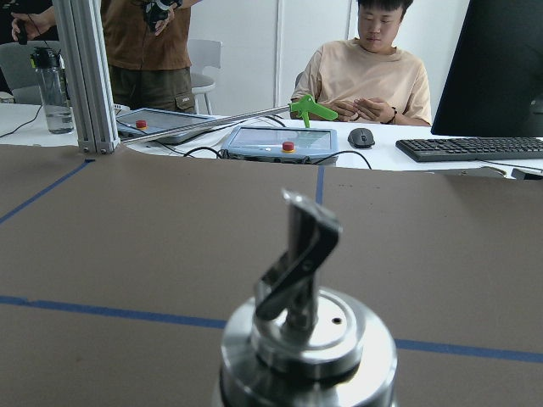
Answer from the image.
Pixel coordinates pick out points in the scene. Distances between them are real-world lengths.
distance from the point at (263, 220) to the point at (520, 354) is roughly 30.8 centimetres
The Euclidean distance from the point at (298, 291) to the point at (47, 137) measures 123.3 centimetres.
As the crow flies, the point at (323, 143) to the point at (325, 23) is 160.9 centimetres.
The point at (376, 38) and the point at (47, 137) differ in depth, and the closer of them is the point at (47, 137).
